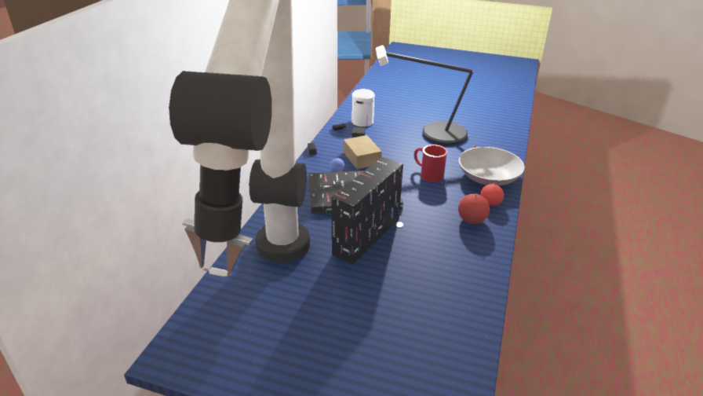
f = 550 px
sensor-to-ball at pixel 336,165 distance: 1.6 meters.
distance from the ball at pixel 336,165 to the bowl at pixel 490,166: 0.5 meters.
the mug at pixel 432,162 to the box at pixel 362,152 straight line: 0.2 meters.
